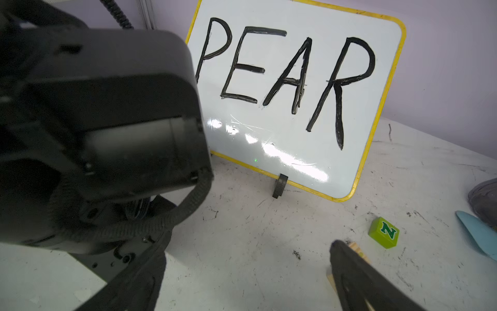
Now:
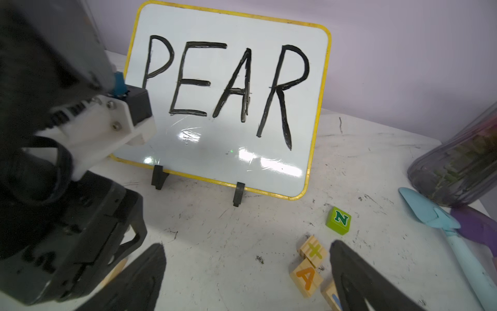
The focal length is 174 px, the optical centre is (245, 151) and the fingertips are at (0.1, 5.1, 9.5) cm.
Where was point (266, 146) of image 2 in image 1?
[315, 142]
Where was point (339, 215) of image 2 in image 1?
[386, 227]
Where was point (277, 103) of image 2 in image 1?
[333, 99]
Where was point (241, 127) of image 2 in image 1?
[291, 118]
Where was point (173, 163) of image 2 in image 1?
[217, 144]
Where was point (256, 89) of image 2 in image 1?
[312, 81]
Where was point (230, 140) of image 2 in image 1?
[277, 130]
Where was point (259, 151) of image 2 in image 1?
[306, 146]
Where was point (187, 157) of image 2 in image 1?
[232, 141]
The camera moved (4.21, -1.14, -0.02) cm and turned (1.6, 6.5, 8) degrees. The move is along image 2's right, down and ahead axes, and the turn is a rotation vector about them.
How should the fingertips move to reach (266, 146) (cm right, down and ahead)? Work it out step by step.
Match in image 1: (315, 142)
Lens distortion: small
With the camera's turn undone = (315, 142) rotated by (-1.6, -6.5, -8) degrees = (291, 139)
Parallax in x = 291 - 266 = 25 px
Pixels from centre = 291 - 245 = 46 px
Depth = (focal length * move right - pixels from centre * move ahead) / parallax = (174 * 4.21 - 46 * (-0.02)) / 25 = (732.54 - (-0.92)) / 25 = 733.46 / 25 = 29.3 cm
Right of the camera = (x - centre x) * depth / focal length = (266 - 245) * 29.3 / 174 = 3.5 cm
Down from the camera = (y - centre y) * depth / focal length = (146 - 151) * 29.3 / 174 = -0.8 cm
From the fingertips = (right, down, depth) - fingertips = (3.5, -0.8, 29.3) - (0.1, 5.1, 9.5) = (3.4, -5.9, 19.8) cm
Between the fingers? no
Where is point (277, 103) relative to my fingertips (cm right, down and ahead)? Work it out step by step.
Match in image 1: (333, 99)
Lens distortion: small
With the camera's turn undone = (333, 99) rotated by (-1.6, -6.5, -8) degrees = (302, 97)
Parallax in x = 302 - 277 = 25 px
Pixels from centre = 302 - 245 = 57 px
Depth = (focal length * move right - pixels from centre * move ahead) / parallax = (174 * 4.21 - 57 * (-0.02)) / 25 = (732.54 - (-1.14)) / 25 = 733.68 / 25 = 29.3 cm
Right of the camera ~ 5.5 cm
Down from the camera ~ -7.6 cm
From the fingertips = (right, down, depth) - fingertips = (5.5, -7.6, 29.3) - (0.1, 5.1, 9.5) = (5.4, -12.7, 19.8) cm
Between the fingers? no
